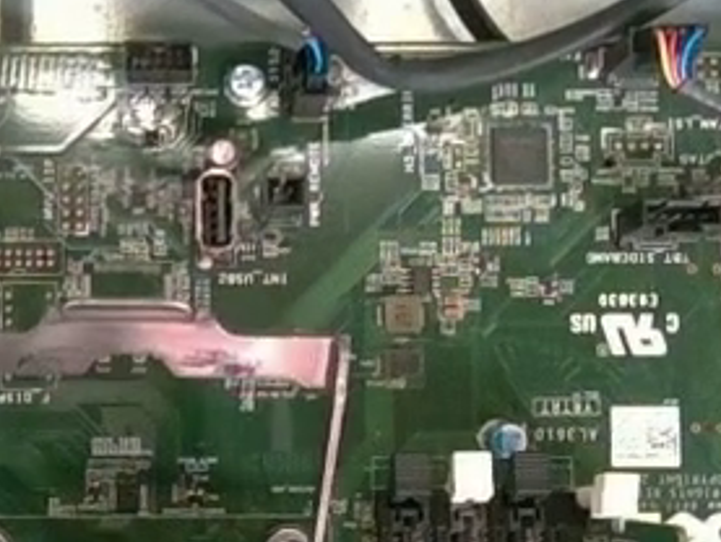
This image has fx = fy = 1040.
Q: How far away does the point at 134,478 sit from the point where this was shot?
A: 18.4cm.
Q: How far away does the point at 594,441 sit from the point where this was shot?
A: 20.0cm.
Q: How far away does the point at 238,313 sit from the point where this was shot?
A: 19.2cm.
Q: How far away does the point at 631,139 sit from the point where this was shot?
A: 21.1cm.
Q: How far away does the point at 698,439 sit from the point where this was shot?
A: 20.3cm.
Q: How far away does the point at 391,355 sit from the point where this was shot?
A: 19.5cm.
